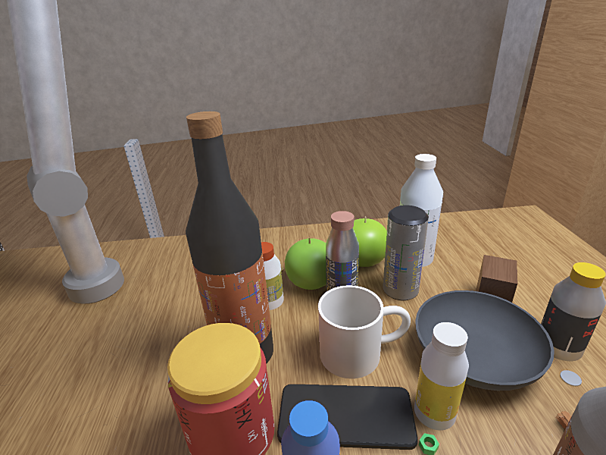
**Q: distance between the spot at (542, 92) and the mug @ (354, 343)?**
roughly 157.4 cm

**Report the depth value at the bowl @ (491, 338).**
roughly 49.3 cm

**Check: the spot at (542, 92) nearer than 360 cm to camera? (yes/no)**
yes

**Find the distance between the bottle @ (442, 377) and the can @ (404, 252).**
roughly 19.4 cm

